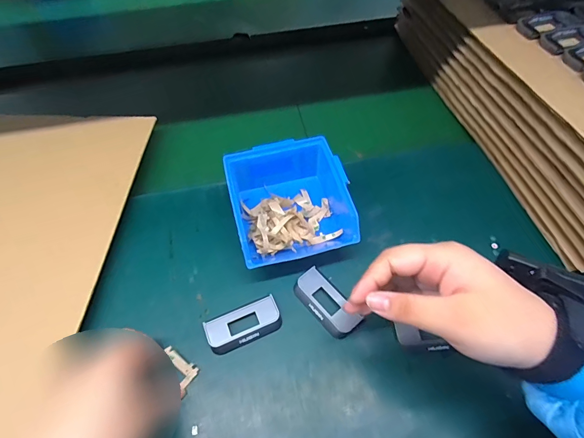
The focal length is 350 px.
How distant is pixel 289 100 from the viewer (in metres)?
0.819

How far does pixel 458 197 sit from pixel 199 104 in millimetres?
626

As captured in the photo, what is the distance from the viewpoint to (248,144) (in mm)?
526

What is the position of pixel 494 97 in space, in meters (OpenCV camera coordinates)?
(0.256, -0.153, 0.448)

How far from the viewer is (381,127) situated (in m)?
0.548

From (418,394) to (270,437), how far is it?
0.139 meters

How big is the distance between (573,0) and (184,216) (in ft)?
1.993

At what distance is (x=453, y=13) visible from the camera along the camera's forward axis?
495 millimetres

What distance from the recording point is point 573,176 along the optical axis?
36.5 centimetres

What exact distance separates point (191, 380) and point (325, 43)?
66.0cm

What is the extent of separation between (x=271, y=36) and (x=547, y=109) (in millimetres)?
555

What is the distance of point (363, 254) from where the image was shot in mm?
405

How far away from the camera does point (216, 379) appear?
1.098ft

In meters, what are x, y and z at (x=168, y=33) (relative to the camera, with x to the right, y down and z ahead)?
(-0.274, -0.412, 0.790)

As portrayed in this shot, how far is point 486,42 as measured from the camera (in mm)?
447

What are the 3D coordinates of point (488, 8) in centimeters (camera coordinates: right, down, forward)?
(26.9, -28.9, 48.6)

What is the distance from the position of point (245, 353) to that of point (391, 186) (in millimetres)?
262

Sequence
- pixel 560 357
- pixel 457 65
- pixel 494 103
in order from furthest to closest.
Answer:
pixel 457 65, pixel 494 103, pixel 560 357

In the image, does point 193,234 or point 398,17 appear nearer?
point 193,234

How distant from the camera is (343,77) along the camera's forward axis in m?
0.743

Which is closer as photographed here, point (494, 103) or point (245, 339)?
point (245, 339)

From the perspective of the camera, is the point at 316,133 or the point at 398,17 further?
the point at 398,17

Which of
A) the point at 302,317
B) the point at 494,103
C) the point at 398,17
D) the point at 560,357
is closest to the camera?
the point at 560,357
